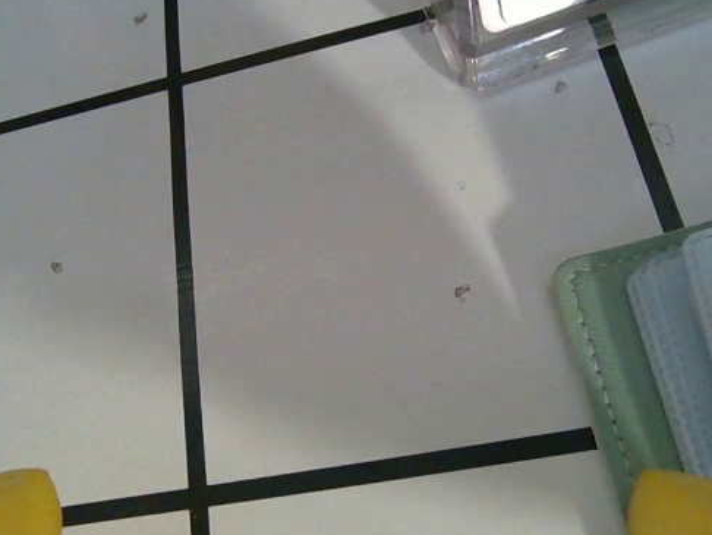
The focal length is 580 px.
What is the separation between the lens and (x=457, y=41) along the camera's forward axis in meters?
0.12

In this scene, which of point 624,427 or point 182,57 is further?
point 182,57

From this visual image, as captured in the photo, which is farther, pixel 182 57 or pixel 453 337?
pixel 182 57

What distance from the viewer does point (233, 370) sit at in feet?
0.39

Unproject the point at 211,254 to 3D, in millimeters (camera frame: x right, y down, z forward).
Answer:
(-32, -3, 128)

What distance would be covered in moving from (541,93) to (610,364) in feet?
0.20

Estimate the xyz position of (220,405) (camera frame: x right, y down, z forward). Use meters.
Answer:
(-0.028, 0.028, 0.116)

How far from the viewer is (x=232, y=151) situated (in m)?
0.14

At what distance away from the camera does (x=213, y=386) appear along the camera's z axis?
0.12 metres

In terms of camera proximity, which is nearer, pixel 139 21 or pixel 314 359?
pixel 314 359

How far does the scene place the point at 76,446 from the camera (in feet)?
0.39

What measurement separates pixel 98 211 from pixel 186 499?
7.1cm

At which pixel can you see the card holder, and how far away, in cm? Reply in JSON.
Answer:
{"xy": [616, 359], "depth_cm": 10.6}

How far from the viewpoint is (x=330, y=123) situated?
0.440 feet

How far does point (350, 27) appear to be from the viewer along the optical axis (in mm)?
142

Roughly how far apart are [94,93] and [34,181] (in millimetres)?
28

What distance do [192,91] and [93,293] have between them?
5.5cm

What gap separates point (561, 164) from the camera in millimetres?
121
